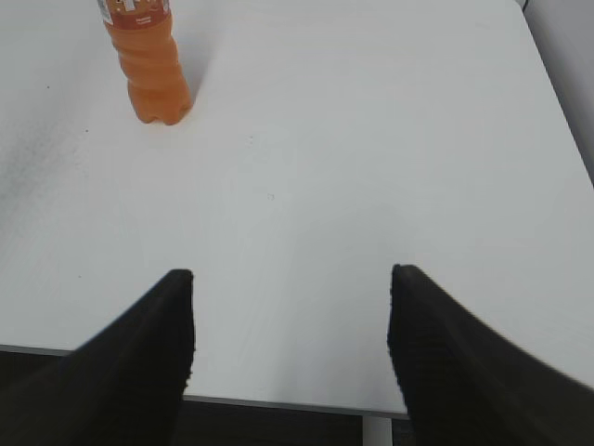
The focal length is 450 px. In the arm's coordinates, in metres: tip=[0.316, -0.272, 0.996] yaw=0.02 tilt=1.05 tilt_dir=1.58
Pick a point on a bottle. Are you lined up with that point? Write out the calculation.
Bottle: at (139, 25)
Where the gripper would land, going straight down: (283, 444)
Gap right in the picture ≈ -0.127 m
Gap up in the picture ≈ 0.311 m
Picture right, in the arm's axes = (cos(yaw), sin(yaw)) = (cos(0.02), sin(0.02)) = (1.000, 0.020)
Picture up, in the arm's axes = (-sin(yaw), cos(yaw)) = (-0.020, 1.000)
Move = gap right × picture right + gap up × picture up = -0.127 × (1.000, 0.020) + 0.311 × (-0.020, 1.000) = (-0.133, 0.308) m
New position = tip + move = (0.316, -0.272) + (-0.133, 0.308) = (0.183, 0.036) m
Distance to move = √((-0.133)² + 0.308²) = 0.335 m
Lined up (within 0.02 m)? 0.335 ≥ 0.02, so no
